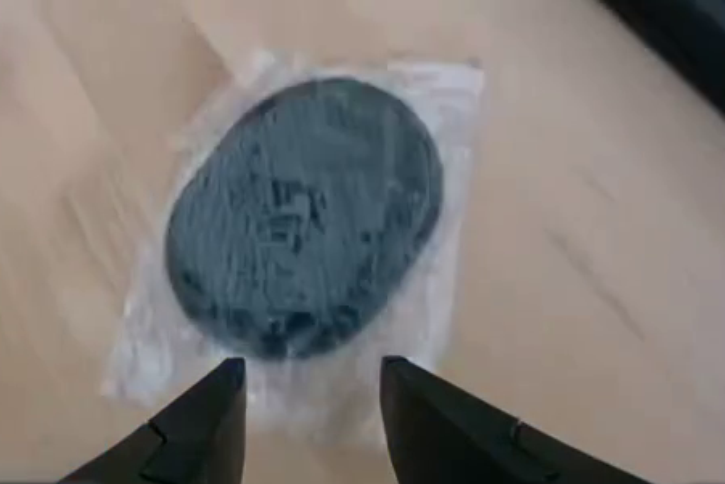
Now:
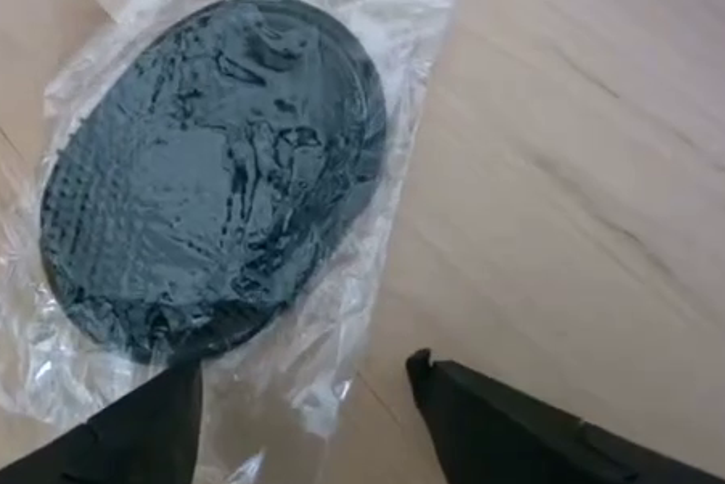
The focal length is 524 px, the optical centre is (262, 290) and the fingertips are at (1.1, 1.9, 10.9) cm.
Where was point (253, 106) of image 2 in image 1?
[345, 162]
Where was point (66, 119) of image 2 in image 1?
[189, 152]
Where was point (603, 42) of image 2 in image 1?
[596, 151]
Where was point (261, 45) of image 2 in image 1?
[346, 117]
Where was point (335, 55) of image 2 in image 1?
[404, 129]
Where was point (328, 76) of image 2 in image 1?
[399, 144]
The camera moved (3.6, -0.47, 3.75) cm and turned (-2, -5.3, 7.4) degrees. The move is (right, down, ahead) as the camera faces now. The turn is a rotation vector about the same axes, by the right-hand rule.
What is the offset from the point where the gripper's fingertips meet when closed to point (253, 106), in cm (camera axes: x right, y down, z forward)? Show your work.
Same point in image 1: (345, 162)
Lens distortion: small
Corrected for the turn = (345, 162) rotated by (2, 5.3, -7.4) degrees = (377, 127)
Disparity in x = 377 - 253 = 124 px
Pixels from centre = 377 - 262 = 115 px
Depth = (focal length * move right - pixels from centre * move ahead) / disparity = (524 * 3.6 - 115 * 3.75) / 124 = (1886.4 - 431.25) / 124 = 1455.15 / 124 = 11.7 cm
Right of the camera = (x - centre x) * depth / focal length = (253 - 262) * 11.7 / 524 = -0.2 cm
Down from the camera = (y - centre y) * depth / focal length = (106 - 290) * 11.7 / 524 = -4.1 cm
Offset = (right, down, depth) - fingertips = (-0.2, -4.1, 11.7) - (1.1, 1.9, 10.9) = (-1.3, -6.0, 0.8) cm
Between the fingers? no
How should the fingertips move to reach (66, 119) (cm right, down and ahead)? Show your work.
Same point in image 1: (189, 152)
Lens distortion: small
Corrected for the turn = (189, 152) rotated by (2, 5.3, -7.4) degrees = (219, 141)
Disparity in x = 219 - 66 = 153 px
Pixels from centre = 219 - 262 = -43 px
Depth = (focal length * move right - pixels from centre * move ahead) / disparity = (524 * 3.6 - (-43) * 3.75) / 153 = (1886.4 - (-161.25)) / 153 = 2047.65 / 153 = 13.4 cm
Right of the camera = (x - centre x) * depth / focal length = (66 - 262) * 13.4 / 524 = -5.0 cm
Down from the camera = (y - centre y) * depth / focal length = (119 - 290) * 13.4 / 524 = -4.4 cm
Offset = (right, down, depth) - fingertips = (-5.0, -4.4, 13.4) - (1.1, 1.9, 10.9) = (-6.1, -6.3, 2.5) cm
Between the fingers? no
